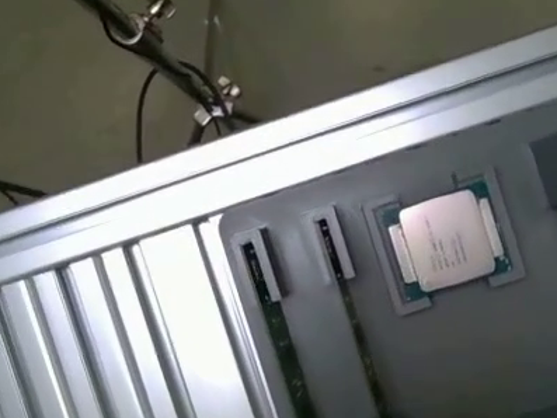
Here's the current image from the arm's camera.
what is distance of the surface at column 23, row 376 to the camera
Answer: 305 mm
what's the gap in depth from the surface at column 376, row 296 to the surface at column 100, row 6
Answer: 135 mm
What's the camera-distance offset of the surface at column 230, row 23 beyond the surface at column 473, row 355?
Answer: 915 mm
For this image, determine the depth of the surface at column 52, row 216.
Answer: 304 mm
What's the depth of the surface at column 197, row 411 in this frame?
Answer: 293 mm
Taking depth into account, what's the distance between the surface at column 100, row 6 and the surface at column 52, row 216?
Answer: 179 mm
